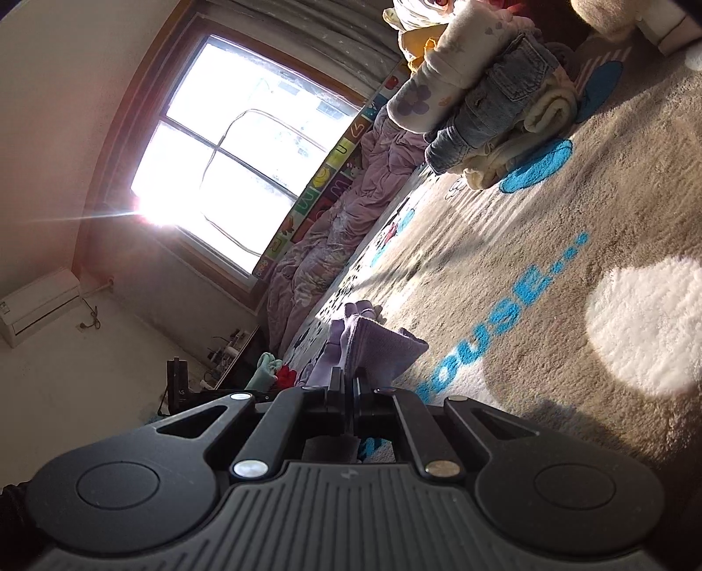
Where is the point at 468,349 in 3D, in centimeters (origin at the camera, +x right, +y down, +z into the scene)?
(8.5, 3.7, 21.5)

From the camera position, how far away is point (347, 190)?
179.7 cm

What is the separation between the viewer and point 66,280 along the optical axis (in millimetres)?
1936

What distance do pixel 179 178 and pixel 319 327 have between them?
1754mm

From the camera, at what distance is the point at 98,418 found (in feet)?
5.040

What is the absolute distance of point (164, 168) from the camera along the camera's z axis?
198.8 centimetres

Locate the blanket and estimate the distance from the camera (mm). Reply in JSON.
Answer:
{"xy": [549, 246], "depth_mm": 190}

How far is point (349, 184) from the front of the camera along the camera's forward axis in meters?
1.827

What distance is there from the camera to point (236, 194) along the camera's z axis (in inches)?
79.83

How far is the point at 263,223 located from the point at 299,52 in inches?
45.33

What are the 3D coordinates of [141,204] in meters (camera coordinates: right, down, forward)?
(-1.598, -0.714, 2.100)

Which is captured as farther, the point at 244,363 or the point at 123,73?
the point at 244,363

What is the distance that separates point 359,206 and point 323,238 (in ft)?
1.057

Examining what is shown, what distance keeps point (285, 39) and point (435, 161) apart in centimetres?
185.6

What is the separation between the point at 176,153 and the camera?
1937mm

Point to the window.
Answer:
(228,163)

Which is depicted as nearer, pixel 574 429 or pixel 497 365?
pixel 574 429

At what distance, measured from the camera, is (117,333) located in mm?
2144

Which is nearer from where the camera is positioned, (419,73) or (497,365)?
(497,365)
